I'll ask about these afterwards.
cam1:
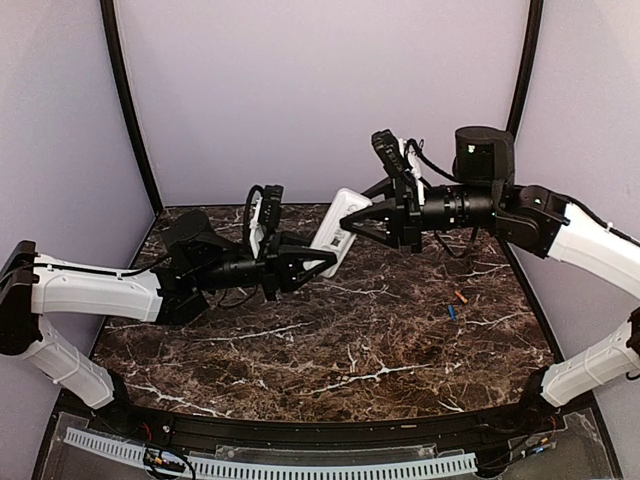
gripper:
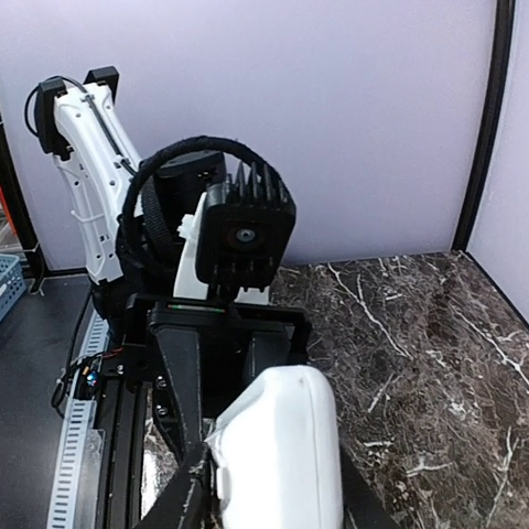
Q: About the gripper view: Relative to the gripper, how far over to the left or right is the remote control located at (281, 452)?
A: 3 mm to the right.
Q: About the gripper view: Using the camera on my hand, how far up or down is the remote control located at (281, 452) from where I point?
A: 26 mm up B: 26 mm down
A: A
